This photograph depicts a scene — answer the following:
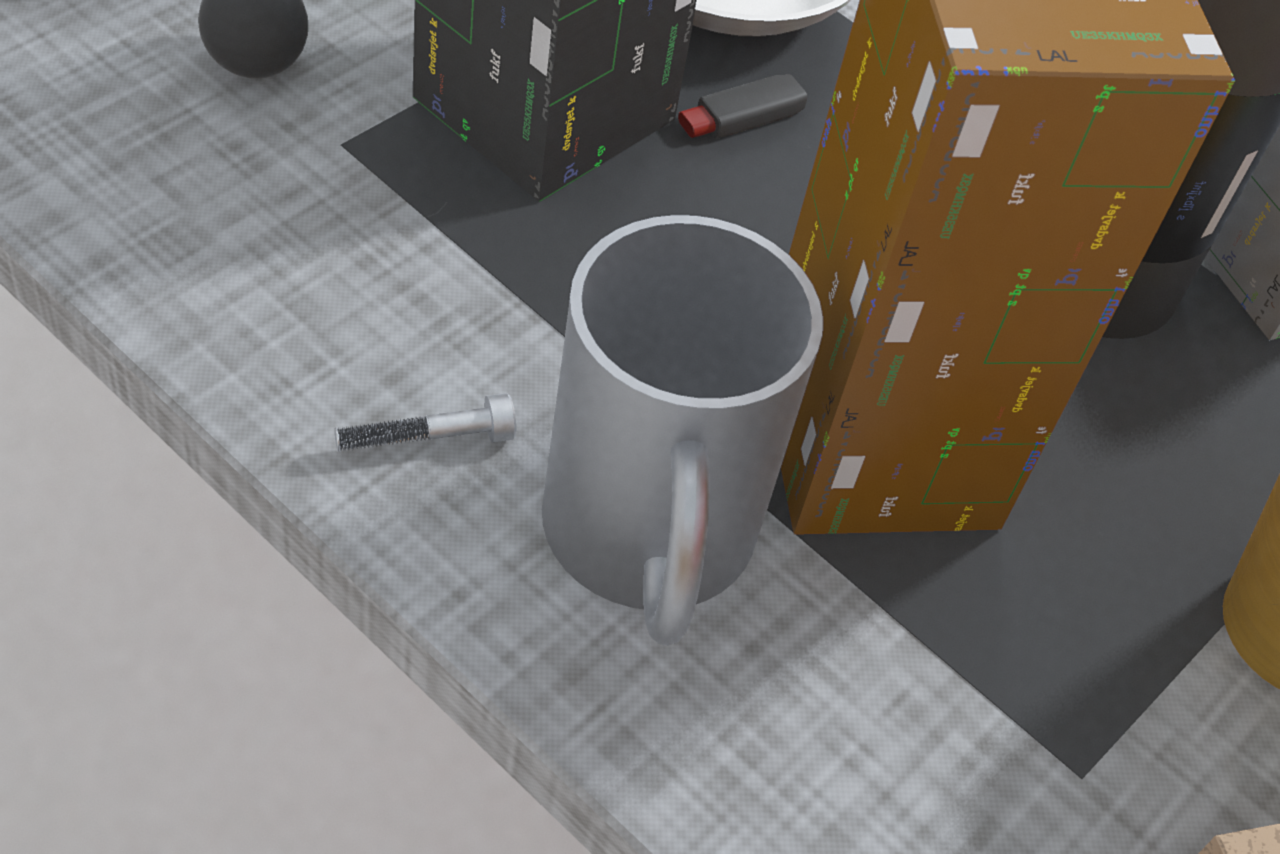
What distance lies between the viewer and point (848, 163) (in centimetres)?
47.4

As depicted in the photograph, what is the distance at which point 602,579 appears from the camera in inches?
20.07

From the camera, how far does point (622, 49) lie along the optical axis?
1.935ft

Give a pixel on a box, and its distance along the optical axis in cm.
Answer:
[979, 240], 43.6 cm

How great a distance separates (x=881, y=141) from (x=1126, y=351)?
203 mm

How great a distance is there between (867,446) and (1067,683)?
97 millimetres

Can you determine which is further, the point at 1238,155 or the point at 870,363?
the point at 1238,155

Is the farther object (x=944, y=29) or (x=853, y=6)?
(x=853, y=6)

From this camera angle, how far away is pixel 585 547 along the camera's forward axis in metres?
0.503

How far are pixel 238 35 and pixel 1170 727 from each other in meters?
0.395

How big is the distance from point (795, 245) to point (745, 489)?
0.311ft

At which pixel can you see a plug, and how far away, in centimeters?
(744, 107), 64.5 centimeters

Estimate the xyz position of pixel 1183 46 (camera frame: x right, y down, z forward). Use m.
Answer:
(0.130, -0.091, 0.405)

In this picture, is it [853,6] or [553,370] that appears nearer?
[553,370]

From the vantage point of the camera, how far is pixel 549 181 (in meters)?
0.611

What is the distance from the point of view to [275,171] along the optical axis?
0.610 meters

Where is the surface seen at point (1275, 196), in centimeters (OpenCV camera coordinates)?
(22.4, -8.1, 59.7)

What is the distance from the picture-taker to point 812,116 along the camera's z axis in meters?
0.662

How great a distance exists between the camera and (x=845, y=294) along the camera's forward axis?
47.8 centimetres
